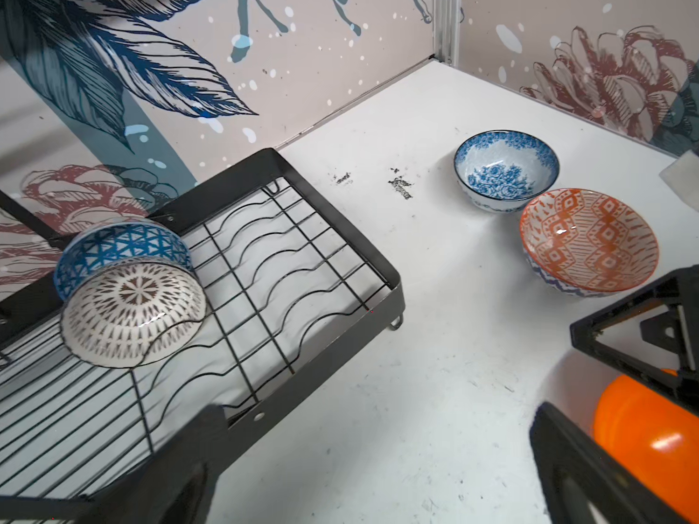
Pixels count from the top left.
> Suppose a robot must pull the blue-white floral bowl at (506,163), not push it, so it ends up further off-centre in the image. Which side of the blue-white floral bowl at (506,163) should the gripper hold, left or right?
Right
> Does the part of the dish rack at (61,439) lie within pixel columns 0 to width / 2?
Yes
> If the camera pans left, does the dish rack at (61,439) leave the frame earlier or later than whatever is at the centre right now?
Later
